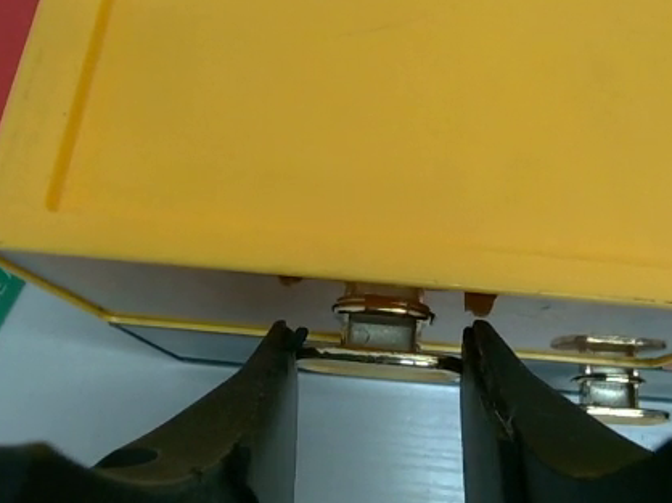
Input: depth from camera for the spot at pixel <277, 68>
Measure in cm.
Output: approximately 13.7 centimeters
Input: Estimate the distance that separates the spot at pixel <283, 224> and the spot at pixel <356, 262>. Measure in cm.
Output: approximately 1.7 centimeters
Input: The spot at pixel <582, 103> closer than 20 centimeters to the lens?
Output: yes
